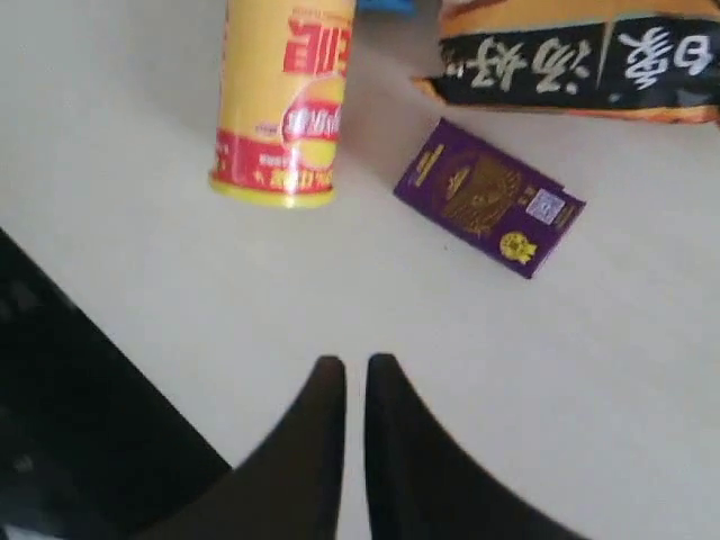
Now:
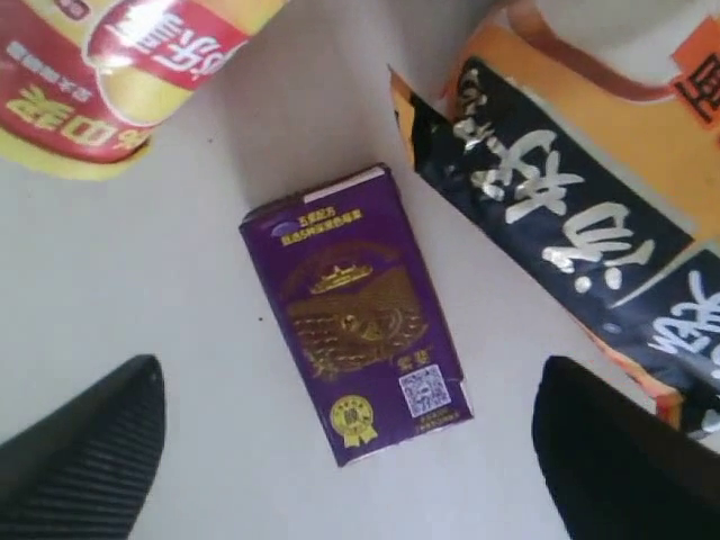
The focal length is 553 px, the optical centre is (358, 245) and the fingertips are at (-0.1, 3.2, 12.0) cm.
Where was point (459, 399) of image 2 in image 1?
[569, 198]
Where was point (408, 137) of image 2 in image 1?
[434, 94]
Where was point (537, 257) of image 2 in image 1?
[537, 95]
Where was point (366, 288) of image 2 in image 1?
[473, 178]
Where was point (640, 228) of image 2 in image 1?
[571, 40]
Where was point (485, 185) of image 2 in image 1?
[480, 83]
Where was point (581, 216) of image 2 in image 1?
[536, 59]
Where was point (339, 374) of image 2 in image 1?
[491, 228]
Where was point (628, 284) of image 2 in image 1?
[592, 68]
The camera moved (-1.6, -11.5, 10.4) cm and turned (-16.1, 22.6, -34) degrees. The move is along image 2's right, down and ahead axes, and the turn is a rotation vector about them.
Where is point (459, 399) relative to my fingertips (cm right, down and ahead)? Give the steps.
In image 1: (569, 198)
Lens distortion: small
With the camera's turn undone = (569, 198) rotated by (16.1, -22.6, 34) degrees = (391, 113)
Disparity in y = 113 - 399 = -286 px
Pixels from centre = 113 - 245 = -132 px
Depth = (focal length × move down - pixels from centre × move ahead) / disparity = (553 × (-11.5) - (-132) × 10.4) / (-286) = (-6359.5 - (-1372.8)) / (-286) = -4986.7 / (-286) = 17.4 cm
Right of the camera = (x - centre x) × depth / focal length = (459 - 358) × 17.4 / 553 = 3.2 cm
Down from the camera = (y - centre y) × depth / focal length = (399 - 245) × 17.4 / 553 = 4.8 cm
From the fingertips = (right, down, depth) - fingertips = (3.2, 4.8, 17.4) - (-0.1, 3.2, 12.0) = (3.3, 1.6, 5.4) cm
Would closing now pinch that exact spot? no
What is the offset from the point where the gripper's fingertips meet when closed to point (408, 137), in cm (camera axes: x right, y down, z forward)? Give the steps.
In image 1: (434, 94)
Lens distortion: small
With the camera's turn undone = (434, 94) rotated by (16.1, -22.6, 34) degrees = (350, -69)
Disparity in y = -69 - 137 = -206 px
Pixels from centre = -69 - 245 = -314 px
Depth = (focal length × move down - pixels from centre × move ahead) / disparity = (553 × (-11.5) - (-314) × 10.4) / (-206) = (-6359.5 - (-3265.6)) / (-206) = -3093.9 / (-206) = 15.0 cm
Right of the camera = (x - centre x) × depth / focal length = (408 - 358) × 15.0 / 553 = 1.4 cm
Down from the camera = (y - centre y) × depth / focal length = (137 - 245) × 15.0 / 553 = -2.9 cm
From the fingertips = (right, down, depth) - fingertips = (1.4, -2.9, 15.0) - (-0.1, 3.2, 12.0) = (1.5, -6.1, 3.0) cm
Would closing now pinch that exact spot? no
